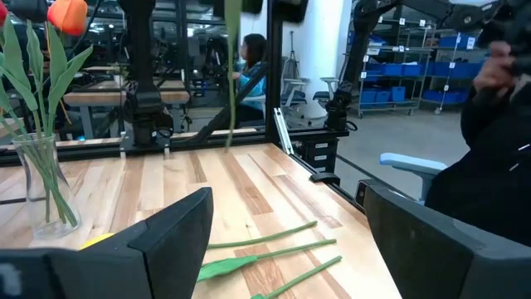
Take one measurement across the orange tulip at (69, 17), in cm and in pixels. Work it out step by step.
Real size ≈ 4.1 cm
Opposite edges: (48, 17), (85, 17)
Size in the image = 85 - 48 = 37 px
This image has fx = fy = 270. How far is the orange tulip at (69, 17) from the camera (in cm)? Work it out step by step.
Distance = focal length × real size / size in the image = 270 × 4.1 / 37 = 29.9 cm
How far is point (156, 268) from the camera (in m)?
0.06
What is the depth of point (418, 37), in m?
4.33
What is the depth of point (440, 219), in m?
0.07
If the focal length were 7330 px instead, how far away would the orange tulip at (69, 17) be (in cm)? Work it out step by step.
Distance = focal length × real size / size in the image = 7330 × 4.1 / 37 = 812.2 cm
